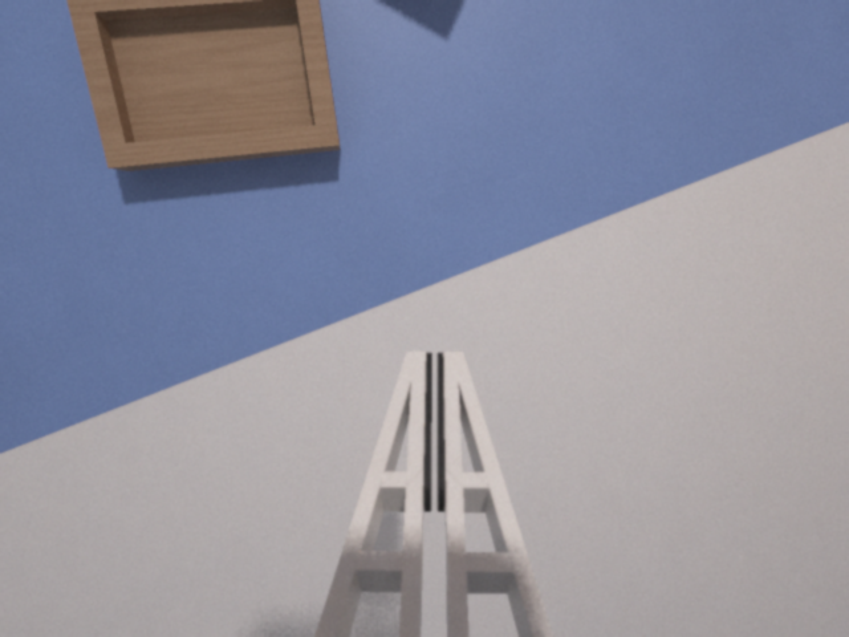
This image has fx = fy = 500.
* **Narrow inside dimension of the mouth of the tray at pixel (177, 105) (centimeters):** 3.9
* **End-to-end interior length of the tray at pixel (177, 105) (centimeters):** 6.2
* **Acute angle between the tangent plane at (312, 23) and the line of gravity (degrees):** 90
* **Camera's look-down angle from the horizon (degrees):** 75
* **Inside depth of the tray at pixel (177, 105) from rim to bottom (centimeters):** 0.8
